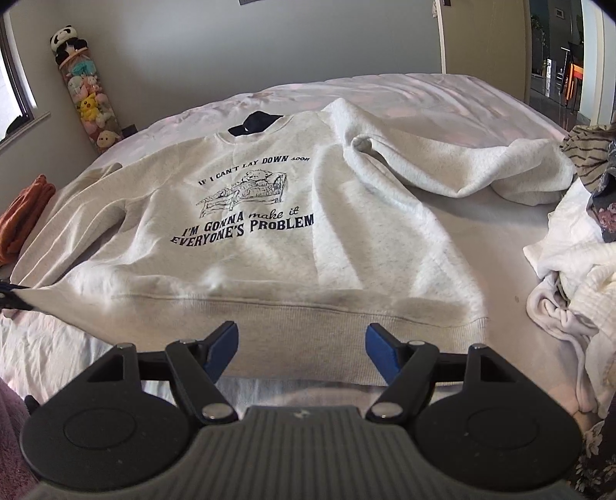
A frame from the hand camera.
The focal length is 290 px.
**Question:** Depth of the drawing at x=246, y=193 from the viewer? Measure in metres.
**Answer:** 0.439m

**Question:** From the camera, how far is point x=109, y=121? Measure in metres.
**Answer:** 1.643m

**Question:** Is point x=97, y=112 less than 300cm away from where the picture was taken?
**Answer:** yes

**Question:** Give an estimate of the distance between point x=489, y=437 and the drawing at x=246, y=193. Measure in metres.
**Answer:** 0.440m

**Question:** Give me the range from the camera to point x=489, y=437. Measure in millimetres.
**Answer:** 41mm

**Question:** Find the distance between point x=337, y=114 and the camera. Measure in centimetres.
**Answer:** 48.6cm

